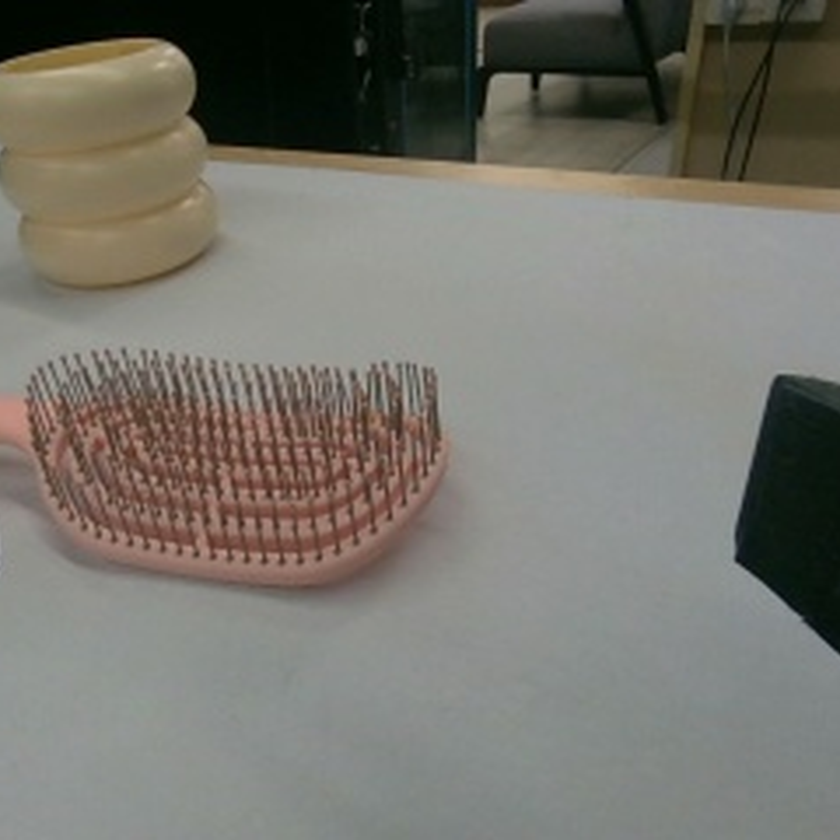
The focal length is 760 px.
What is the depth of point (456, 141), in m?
2.15
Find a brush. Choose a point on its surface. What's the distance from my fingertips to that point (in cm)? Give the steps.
Where the fingertips would meet: pixel (370, 463), depth ≈ 11.2 cm
Brush: pixel (246, 463), depth ≈ 21.2 cm
Forward = object depth − fingertip depth = 21.2 − 11.2 = 10.0 cm
Right of the fingertips ≈ -2.6 cm
Down from the fingertips ≈ 0.6 cm
Total distance = √(forward² + right² + down²) = √(10.0² + (-2.6)² + 0.6²) = 10.3 cm
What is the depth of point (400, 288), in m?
0.33
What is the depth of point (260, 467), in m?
0.21
